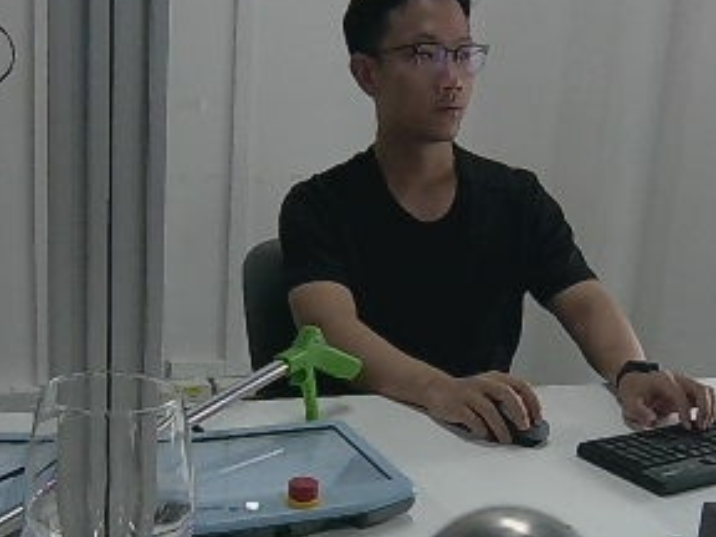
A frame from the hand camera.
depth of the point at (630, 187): 8.7 feet.
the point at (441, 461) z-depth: 4.2 feet.
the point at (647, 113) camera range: 8.5 feet.
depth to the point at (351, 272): 5.8 feet.
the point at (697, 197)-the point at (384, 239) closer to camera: The point at (384, 239).
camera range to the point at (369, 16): 5.7 feet.
